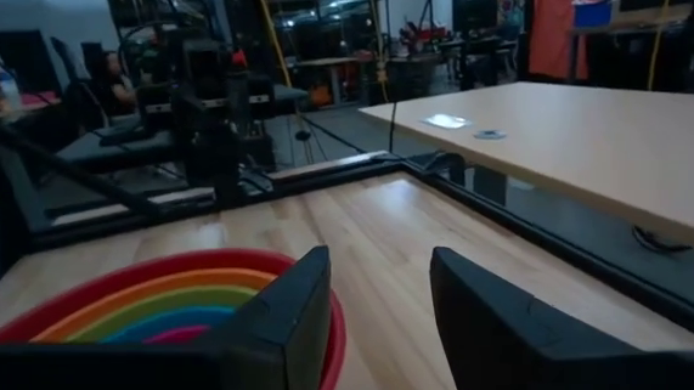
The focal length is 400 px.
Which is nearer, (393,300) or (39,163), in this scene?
(393,300)

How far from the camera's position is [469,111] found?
1.284 meters

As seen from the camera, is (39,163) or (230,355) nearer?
(230,355)

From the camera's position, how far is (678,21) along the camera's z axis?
2801mm

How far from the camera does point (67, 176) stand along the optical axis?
682mm

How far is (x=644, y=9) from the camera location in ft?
10.589

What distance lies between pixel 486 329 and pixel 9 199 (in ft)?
2.697

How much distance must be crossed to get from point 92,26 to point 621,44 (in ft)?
16.443

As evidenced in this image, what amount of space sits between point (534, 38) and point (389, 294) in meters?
4.357

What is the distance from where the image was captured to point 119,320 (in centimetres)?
32.3

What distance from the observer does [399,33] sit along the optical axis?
504.0 cm

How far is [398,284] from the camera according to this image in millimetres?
478

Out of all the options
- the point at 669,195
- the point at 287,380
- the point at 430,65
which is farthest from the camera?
the point at 430,65

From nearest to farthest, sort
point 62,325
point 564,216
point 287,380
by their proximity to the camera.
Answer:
point 287,380 → point 62,325 → point 564,216

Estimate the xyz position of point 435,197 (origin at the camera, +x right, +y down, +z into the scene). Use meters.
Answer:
(0.161, 0.005, 0.724)

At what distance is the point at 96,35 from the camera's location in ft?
13.491

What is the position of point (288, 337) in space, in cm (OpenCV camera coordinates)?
(-0.9, 2.2, 6.1)

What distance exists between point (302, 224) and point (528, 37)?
4.035 m

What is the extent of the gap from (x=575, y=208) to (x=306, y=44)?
15.620 feet

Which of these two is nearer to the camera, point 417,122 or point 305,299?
point 305,299

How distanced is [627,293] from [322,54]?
498.0cm

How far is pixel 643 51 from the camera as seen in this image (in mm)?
3043

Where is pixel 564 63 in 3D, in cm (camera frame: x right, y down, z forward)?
(205.1, -123.7, 375.0)
